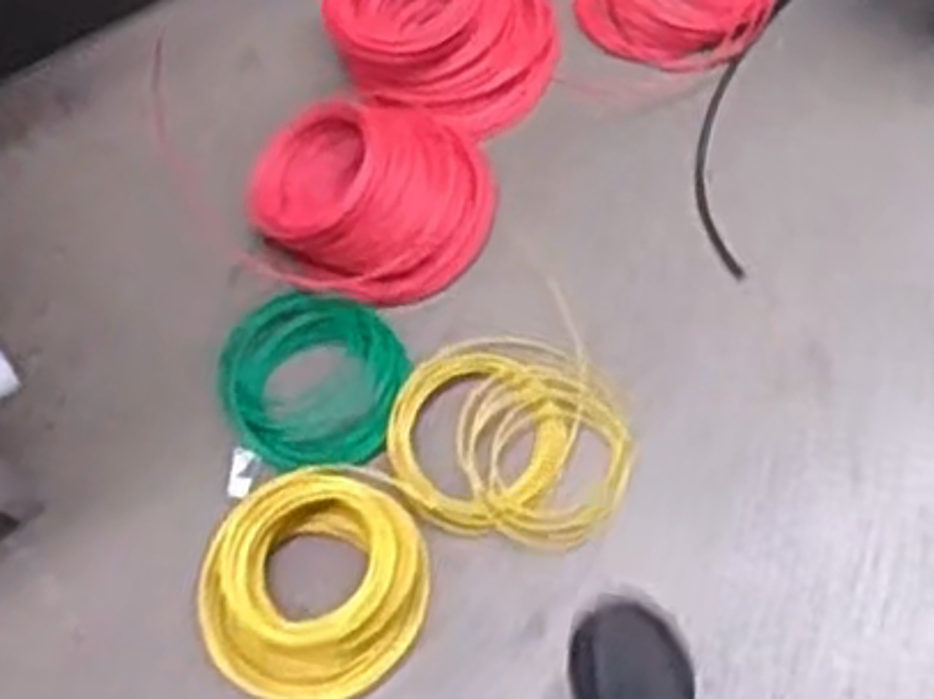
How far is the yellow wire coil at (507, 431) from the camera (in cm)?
153.3
